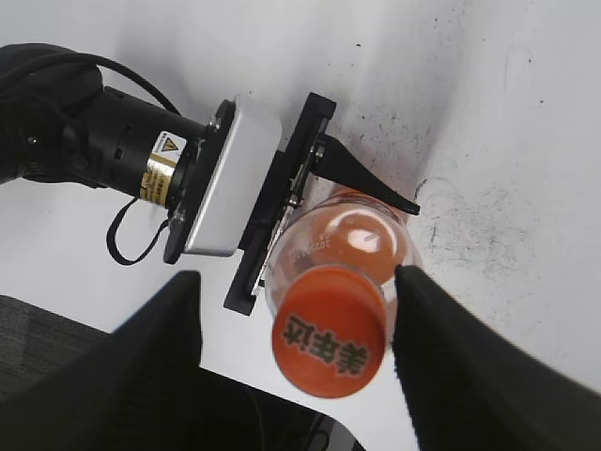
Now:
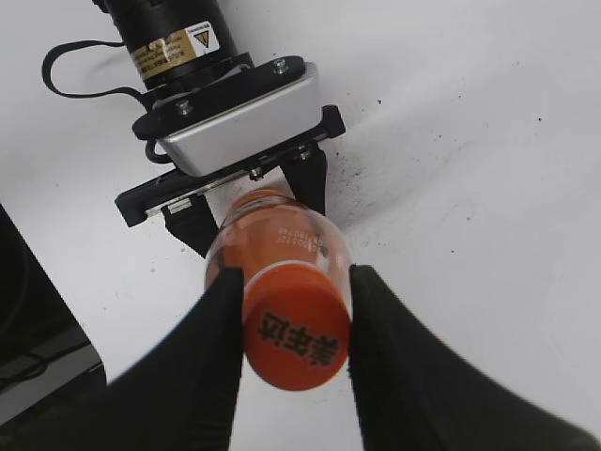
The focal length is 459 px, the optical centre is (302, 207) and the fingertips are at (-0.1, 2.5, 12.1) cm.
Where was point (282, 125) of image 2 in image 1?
[255, 161]
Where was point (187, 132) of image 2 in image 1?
[194, 233]
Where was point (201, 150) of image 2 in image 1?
[214, 235]
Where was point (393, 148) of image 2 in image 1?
[406, 68]
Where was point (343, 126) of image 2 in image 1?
[330, 101]
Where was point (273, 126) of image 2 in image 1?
[248, 170]
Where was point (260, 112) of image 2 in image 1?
[228, 169]
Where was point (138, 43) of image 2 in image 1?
[138, 189]
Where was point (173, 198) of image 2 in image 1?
[260, 268]
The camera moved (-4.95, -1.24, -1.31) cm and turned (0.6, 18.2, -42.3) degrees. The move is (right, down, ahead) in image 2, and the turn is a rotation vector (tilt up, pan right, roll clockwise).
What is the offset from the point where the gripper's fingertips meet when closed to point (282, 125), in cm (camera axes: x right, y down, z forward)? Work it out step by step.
Match in image 1: (255, 161)
Lens distortion: small
Without the rotation = (255, 161) rotated by (-0.6, -18.2, 42.3) degrees = (158, 87)
Disparity in x = 158 − 282 = -124 px
Pixels from centre = 158 − 302 = -144 px
Depth = (focal length × move right − pixels from centre × move ahead) ÷ disparity = (459 × (-4.95) − (-144) × (-1.31)) ÷ (-124) = (-2272.05 − 188.64) ÷ (-124) = -2460.69 ÷ (-124) = 19.8 cm
Right of the camera = (x − centre x) × depth ÷ focal length = (282 − 302) × 19.8 ÷ 459 = -0.9 cm
Down from the camera = (y − centre y) × depth ÷ focal length = (125 − 207) × 19.8 ÷ 459 = -3.5 cm
Offset = (right, down, depth) − fingertips = (-0.9, -3.5, 19.8) − (-0.1, 2.5, 12.1) = (-0.8, -6.0, 7.7) cm
Would the fingertips close on that exact spot? no
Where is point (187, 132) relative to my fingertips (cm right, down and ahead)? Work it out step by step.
Match in image 1: (194, 233)
Lens distortion: small
Without the rotation = (194, 233) rotated by (-0.6, -18.2, 42.3) degrees = (47, 94)
Disparity in x = 47 − 187 = -140 px
Pixels from centre = 47 − 302 = -255 px
Depth = (focal length × move right − pixels from centre × move ahead) ÷ disparity = (459 × (-4.95) − (-255) × (-1.31)) ÷ (-140) = (-2272.05 − 334.05) ÷ (-140) = -2606.1 ÷ (-140) = 18.6 cm
Right of the camera = (x − centre x) × depth ÷ focal length = (187 − 302) × 18.6 ÷ 459 = -4.7 cm
Down from the camera = (y − centre y) × depth ÷ focal length = (132 − 207) × 18.6 ÷ 459 = -3.0 cm
Offset = (right, down, depth) − fingertips = (-4.7, -3.0, 18.6) − (-0.1, 2.5, 12.1) = (-4.6, -5.5, 6.5) cm
Would the fingertips close on that exact spot? no
